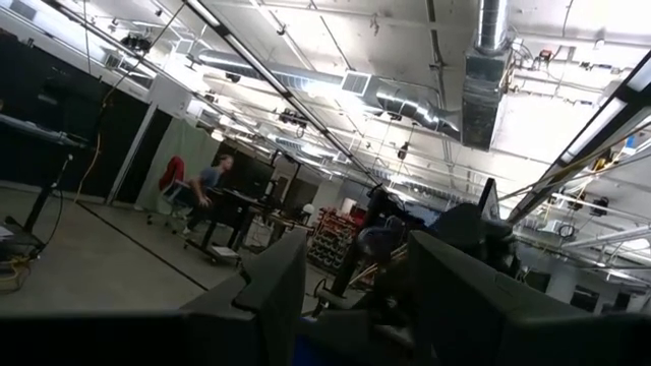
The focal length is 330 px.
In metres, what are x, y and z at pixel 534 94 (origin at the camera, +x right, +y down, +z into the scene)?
(1.708, -0.762, 2.704)

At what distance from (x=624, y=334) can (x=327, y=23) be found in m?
3.41

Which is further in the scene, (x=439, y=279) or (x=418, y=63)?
(x=418, y=63)

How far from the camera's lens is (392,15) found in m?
2.66

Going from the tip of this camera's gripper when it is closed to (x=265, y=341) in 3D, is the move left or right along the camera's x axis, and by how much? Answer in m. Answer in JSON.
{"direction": "left", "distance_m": 0.022}

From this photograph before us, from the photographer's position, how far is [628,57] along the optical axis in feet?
6.99

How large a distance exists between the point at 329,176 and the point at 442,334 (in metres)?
5.02

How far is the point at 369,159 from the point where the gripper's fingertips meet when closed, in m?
4.95

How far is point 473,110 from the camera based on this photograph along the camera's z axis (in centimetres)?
283.2

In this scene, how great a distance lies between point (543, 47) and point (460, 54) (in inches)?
24.08

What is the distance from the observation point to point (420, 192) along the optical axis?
4.94 meters

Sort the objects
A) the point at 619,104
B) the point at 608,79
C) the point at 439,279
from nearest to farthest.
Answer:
the point at 439,279, the point at 619,104, the point at 608,79

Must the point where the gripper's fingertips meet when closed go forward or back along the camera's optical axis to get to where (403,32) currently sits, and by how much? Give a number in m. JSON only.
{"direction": "forward", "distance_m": 2.660}

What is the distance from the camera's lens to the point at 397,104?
3305 mm

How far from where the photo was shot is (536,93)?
2681 mm

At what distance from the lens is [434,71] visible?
307.4cm

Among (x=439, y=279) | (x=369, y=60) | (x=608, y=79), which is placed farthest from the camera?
(x=369, y=60)

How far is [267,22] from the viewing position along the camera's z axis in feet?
11.11

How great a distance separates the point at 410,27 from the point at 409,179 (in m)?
2.61

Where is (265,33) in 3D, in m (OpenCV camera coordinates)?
(-0.676, -1.658, 3.552)

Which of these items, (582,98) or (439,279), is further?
(582,98)

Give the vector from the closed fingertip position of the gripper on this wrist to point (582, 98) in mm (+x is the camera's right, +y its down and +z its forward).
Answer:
(1985, -710, 2448)

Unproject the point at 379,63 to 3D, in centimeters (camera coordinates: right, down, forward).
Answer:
(52.0, -123.8, 332.1)

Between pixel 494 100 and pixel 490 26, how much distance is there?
28.66 inches

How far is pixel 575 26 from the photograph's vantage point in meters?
2.09

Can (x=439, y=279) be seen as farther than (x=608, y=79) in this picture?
No

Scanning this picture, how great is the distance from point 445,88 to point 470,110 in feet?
1.66
